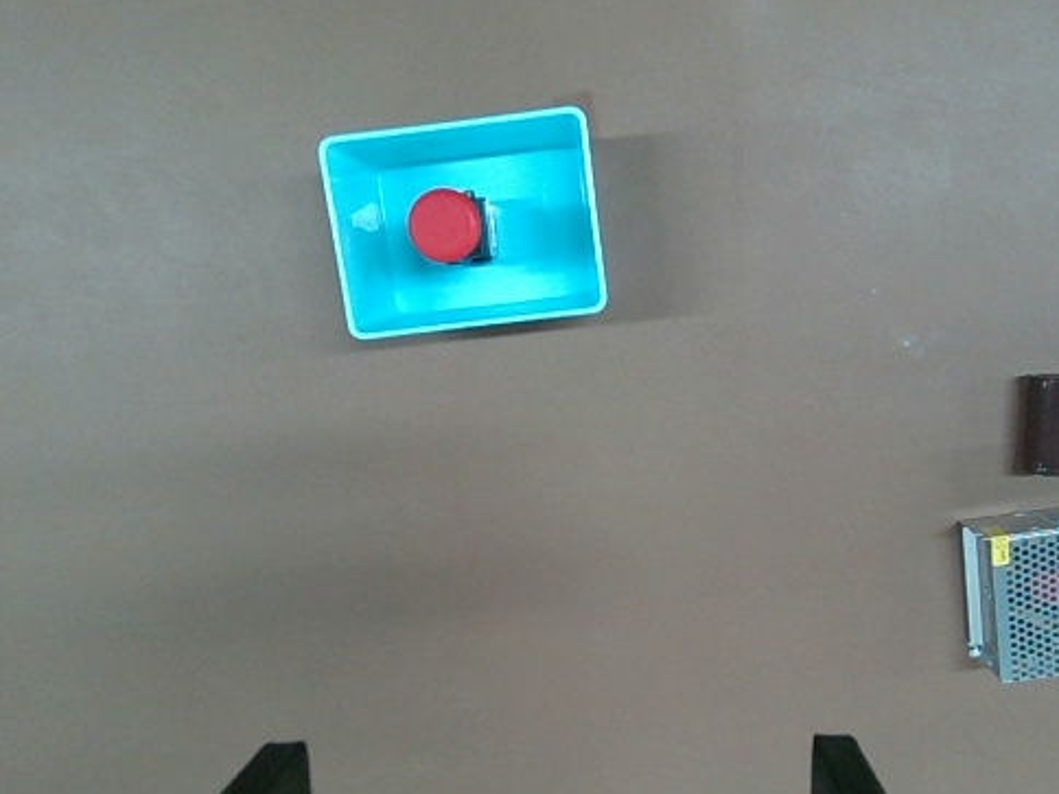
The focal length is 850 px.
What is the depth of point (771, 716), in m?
0.583
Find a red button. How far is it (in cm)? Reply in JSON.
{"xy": [445, 219], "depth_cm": 44.5}
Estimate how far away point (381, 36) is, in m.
0.501
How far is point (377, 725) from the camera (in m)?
0.587
